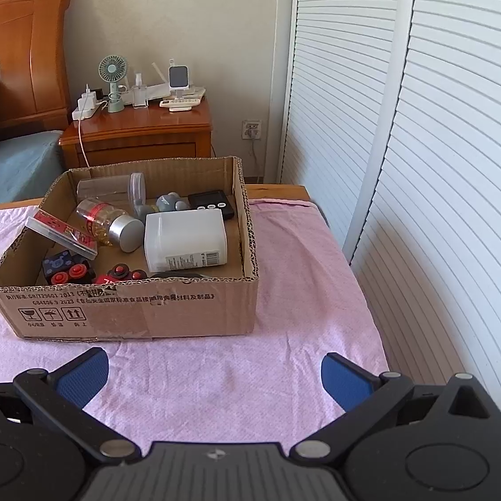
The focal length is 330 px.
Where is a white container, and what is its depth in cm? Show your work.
Pixel: (188, 238)
Edge pixels: (144, 243), (226, 236)
Apparent size = √((226 - 144)² + (243 - 236)²) = 82 px
Physical size ≈ 8.4 cm
Depth = focal length · physical size / apparent size = 330 · 8.4 / 82 = 33.8 cm
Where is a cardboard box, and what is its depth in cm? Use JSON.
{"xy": [218, 305], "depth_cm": 27.7}
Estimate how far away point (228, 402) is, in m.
0.269
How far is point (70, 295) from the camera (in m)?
0.263
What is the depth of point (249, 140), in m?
1.369
